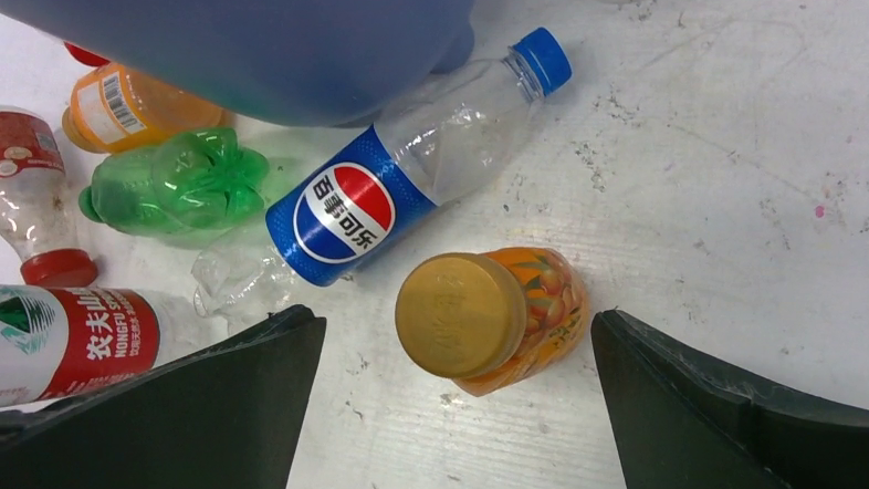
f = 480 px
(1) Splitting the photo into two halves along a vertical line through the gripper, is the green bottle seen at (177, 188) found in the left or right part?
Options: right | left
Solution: left
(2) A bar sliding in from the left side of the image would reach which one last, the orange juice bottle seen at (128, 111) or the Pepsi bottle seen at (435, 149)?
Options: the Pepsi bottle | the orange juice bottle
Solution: the Pepsi bottle
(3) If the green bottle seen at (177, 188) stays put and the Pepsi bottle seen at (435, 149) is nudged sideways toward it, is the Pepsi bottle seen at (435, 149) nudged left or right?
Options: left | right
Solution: left
